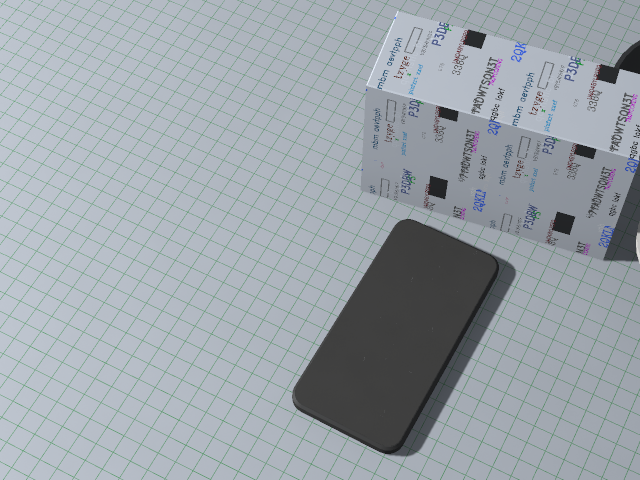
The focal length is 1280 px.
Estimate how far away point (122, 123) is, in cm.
85.5
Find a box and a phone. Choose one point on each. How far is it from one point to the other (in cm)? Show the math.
Box: pixel (501, 134), depth ≈ 73.0 cm
Phone: pixel (395, 336), depth ≈ 76.1 cm
Offset in the image plane ≈ 13.1 cm
Depth offset = 76.1 - 73.0 = 3.1 cm
Distance = sqrt(offset in the image plane^2 + depth offset^2) = sqrt(13.1^2 + 3.1^2) = 13.5 cm
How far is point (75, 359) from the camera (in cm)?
76.1
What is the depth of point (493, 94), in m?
0.731
